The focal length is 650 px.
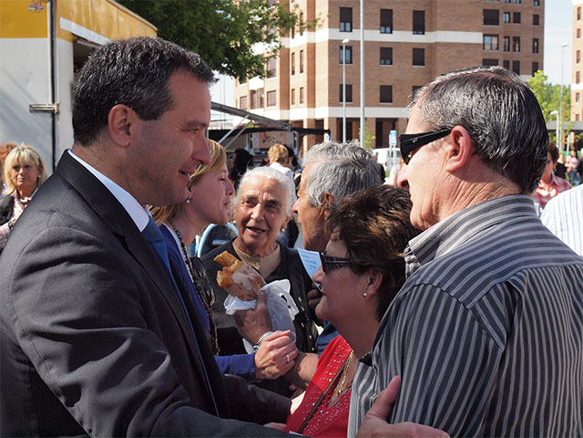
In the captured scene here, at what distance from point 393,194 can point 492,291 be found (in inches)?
40.0

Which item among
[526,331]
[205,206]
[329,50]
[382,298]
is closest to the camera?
[526,331]

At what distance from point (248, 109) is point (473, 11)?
23745mm

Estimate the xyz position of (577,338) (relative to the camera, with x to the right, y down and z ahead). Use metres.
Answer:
(0.74, 0.31, 1.67)

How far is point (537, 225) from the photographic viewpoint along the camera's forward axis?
174 centimetres

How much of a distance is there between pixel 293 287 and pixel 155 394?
7.94ft

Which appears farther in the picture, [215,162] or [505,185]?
[215,162]

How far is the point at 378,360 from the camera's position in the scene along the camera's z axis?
1.64 m

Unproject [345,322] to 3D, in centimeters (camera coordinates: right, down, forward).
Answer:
(20, 39, 246)

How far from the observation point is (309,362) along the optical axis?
299 centimetres

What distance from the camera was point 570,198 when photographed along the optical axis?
4.18m

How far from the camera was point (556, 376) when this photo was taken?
1.56m

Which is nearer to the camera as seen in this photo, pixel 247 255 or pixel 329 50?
pixel 247 255

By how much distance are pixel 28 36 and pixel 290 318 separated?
407 cm

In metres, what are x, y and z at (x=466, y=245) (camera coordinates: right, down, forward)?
(0.45, 0.07, 1.65)

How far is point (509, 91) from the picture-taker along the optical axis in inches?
69.4

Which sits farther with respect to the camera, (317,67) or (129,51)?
(317,67)

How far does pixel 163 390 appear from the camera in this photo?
5.07 ft

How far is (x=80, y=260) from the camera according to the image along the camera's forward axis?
156 centimetres

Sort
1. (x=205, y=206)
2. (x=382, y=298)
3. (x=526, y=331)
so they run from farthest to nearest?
(x=205, y=206) > (x=382, y=298) > (x=526, y=331)

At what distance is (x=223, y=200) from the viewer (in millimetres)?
3877

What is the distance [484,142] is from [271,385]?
203 centimetres

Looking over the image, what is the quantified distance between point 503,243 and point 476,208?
146mm
